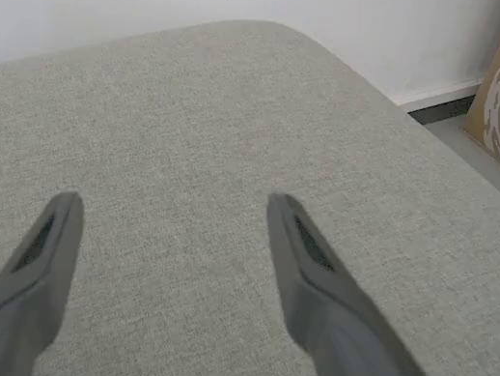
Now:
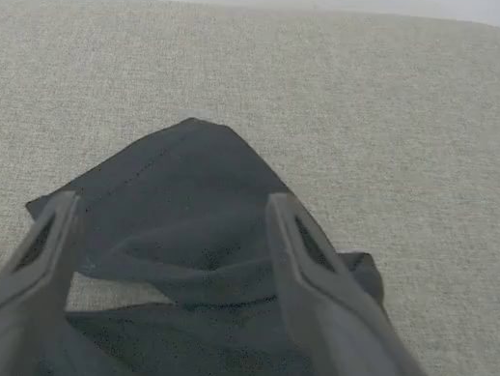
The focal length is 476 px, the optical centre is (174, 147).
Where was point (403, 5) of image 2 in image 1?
[176, 25]
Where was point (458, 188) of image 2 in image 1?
[185, 139]
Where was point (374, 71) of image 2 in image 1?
[121, 74]
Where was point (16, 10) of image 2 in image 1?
out of view
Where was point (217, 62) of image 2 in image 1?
out of view
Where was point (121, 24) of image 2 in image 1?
out of view
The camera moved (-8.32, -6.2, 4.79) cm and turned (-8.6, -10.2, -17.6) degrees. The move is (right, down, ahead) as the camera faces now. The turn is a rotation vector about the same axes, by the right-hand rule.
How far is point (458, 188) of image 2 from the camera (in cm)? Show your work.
In image 1: (185, 139)
Lens distortion: small
With the camera's turn undone = (185, 139) rotated by (8.6, 10.2, 17.6) degrees = (284, 84)
Parallax in x = 284 - 458 = -174 px
Pixels from centre = 284 - 174 = 110 px
Depth = (focal length * move right - pixels from centre * move ahead) / parallax = (476 * (-8.32) - 110 * 4.79) / (-174) = (-3960.32 - 526.9) / (-174) = -4487.22 / (-174) = 25.8 cm
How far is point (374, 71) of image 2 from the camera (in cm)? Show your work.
In image 1: (121, 74)
Lens distortion: small
With the camera's turn undone = (121, 74) rotated by (8.6, 10.2, 17.6) degrees = (241, -1)
Parallax in x = 241 - 374 = -133 px
Pixels from centre = 241 - 174 = 67 px
Depth = (focal length * move right - pixels from centre * move ahead) / parallax = (476 * (-8.32) - 67 * 4.79) / (-133) = (-3960.32 - 320.93) / (-133) = -4281.25 / (-133) = 32.2 cm
